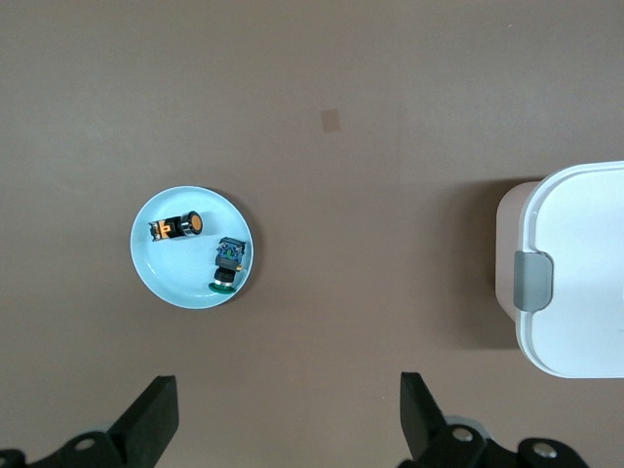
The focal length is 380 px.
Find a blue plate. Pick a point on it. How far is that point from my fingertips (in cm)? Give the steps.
Where the fingertips would meet: at (291, 381), depth ≈ 16.4 cm
Blue plate: at (176, 268), depth ≈ 57.6 cm
Ahead = object depth - fingertip depth = 57.6 - 16.4 = 41.2 cm
Right of the fingertips ≈ -20.1 cm
Down from the fingertips ≈ -1.6 cm
Distance = √(ahead² + right² + down²) = √(41.2² + (-20.1)² + (-1.6)²) = 45.9 cm
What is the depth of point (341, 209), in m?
0.545
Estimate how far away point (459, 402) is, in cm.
58.4
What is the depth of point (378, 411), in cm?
59.6
